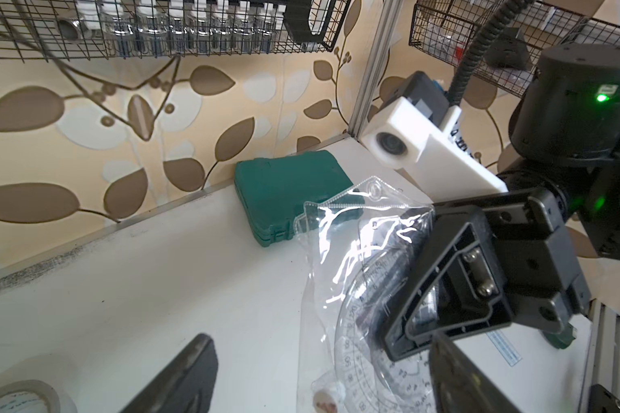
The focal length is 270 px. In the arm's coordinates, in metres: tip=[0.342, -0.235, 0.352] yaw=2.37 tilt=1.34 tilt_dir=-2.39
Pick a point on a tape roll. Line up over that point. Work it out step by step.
Tape roll: pixel (24, 410)
Where the gripper would land: below the picture
Offset right in the picture ≈ -0.277 m
Offset up in the picture ≈ 0.046 m
Picture right, in the arm's axes = (cos(yaw), sin(yaw)) = (cos(2.37), sin(2.37)) = (-0.717, 0.697)
Picture up, in the arm's axes = (-sin(yaw), cos(yaw)) = (-0.697, -0.717)
Move = offset right * picture right + offset up * picture up = -0.277 * (-0.717, 0.697) + 0.046 * (-0.697, -0.717) = (0.167, -0.226) m
New position = tip + move = (0.342, -0.235) + (0.167, -0.226) = (0.509, -0.461) m
Length of the move = sqrt(0.167^2 + (-0.226)^2) = 0.281 m
Lined up to begin with (within 0.02 m)? 0.281 >= 0.02, so no
